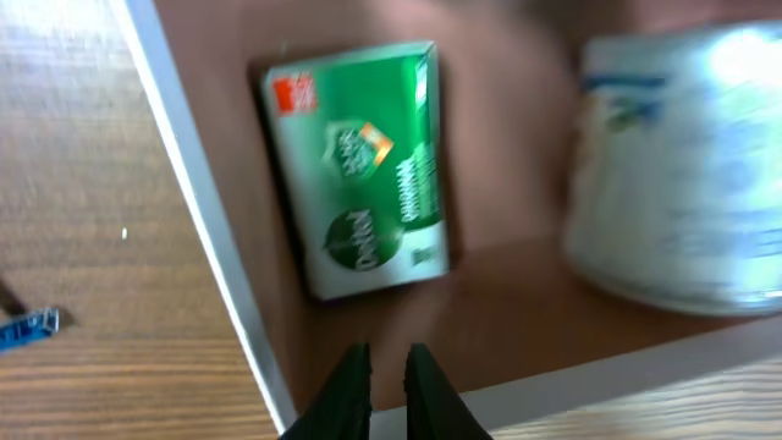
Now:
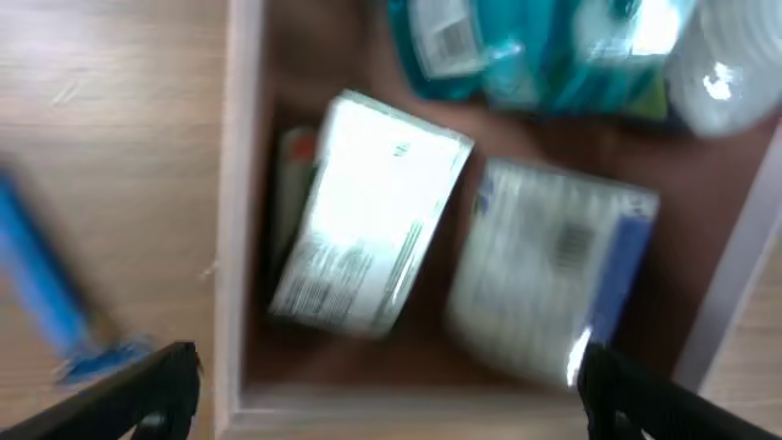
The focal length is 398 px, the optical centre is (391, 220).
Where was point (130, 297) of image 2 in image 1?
[33, 258]
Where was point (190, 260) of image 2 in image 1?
[105, 216]
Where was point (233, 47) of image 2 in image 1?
out of view
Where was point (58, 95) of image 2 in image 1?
out of view
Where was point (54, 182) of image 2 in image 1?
out of view
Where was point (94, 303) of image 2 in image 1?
out of view
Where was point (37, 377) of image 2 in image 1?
out of view
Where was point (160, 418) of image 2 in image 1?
on the gripper
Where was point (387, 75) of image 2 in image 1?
out of view
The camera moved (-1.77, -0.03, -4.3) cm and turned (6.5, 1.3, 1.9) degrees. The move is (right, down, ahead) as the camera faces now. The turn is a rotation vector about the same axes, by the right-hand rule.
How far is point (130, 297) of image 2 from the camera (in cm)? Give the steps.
Match in image 1: (33, 258)
Lens distortion: small
Without the rotation = (33, 258) rotated by (-6.5, -1.3, -1.9) degrees = (11, 318)
Parallax in x = 11 − 130 = -119 px
Pixels from centre = 11 − 391 = -380 px
Depth = (focal length × move right − pixels from centre × move ahead) / parallax = (398 × (-1.77) − (-380) × (-4.3)) / (-119) = (-704.46 − 1634) / (-119) = -2338.46 / (-119) = 19.7 cm
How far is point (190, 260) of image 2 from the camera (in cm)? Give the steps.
Match in image 1: (105, 216)
Lens distortion: small
Without the rotation = (105, 216) rotated by (-6.5, -1.3, -1.9) degrees = (90, 272)
Parallax in x = 90 − 190 = -100 px
Pixels from centre = 90 − 391 = -301 px
Depth = (focal length × move right − pixels from centre × move ahead) / parallax = (398 × (-1.77) − (-301) × (-4.3)) / (-100) = (-704.46 − 1294.3) / (-100) = -1998.76 / (-100) = 20.0 cm
